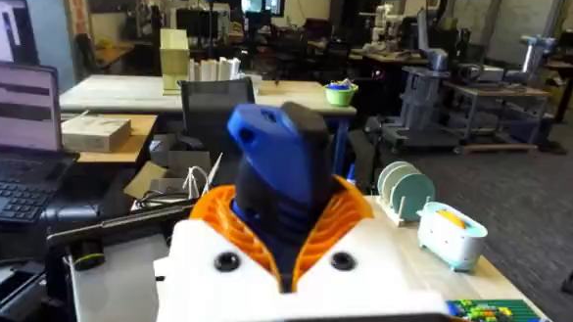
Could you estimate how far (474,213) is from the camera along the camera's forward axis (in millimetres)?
2638

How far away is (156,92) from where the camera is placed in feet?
7.716

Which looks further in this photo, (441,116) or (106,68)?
(441,116)

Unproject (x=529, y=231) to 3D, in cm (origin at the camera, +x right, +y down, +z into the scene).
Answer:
(166.0, 48.3, 248.0)

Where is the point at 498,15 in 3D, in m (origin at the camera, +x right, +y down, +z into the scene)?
(2.806, -1.942, 4.781)

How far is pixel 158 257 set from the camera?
0.295 m

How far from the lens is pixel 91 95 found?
85.38 inches

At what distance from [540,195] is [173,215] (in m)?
3.538

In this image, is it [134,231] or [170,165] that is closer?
[134,231]

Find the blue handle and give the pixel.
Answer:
(276, 162)

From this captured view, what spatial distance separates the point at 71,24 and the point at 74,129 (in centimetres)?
185.6

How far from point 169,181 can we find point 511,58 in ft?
16.630

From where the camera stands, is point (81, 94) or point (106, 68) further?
point (106, 68)

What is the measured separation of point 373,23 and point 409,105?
1607mm

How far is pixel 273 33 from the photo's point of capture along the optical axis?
16.150 ft

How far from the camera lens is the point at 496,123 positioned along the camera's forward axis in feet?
13.138

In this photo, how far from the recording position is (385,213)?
96.4 centimetres

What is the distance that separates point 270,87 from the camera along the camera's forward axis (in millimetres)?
2659
